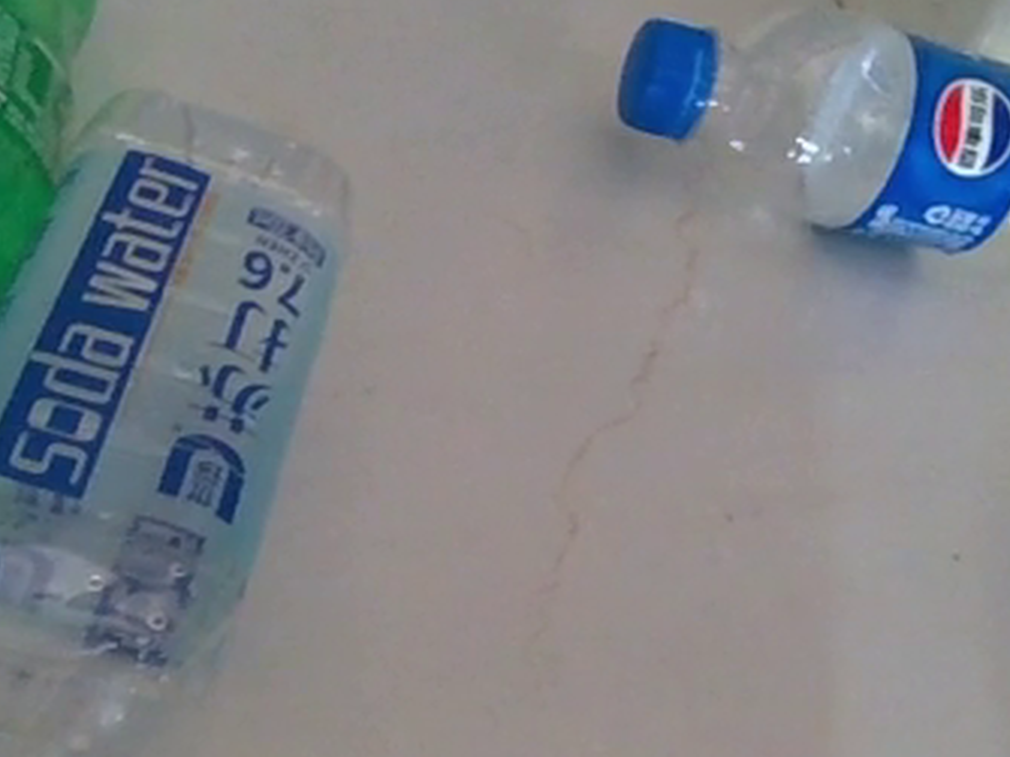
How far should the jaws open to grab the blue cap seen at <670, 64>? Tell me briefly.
My estimate is 0.025 m.
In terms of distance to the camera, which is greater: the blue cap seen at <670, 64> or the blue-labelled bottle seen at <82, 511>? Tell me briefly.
It would be the blue cap.
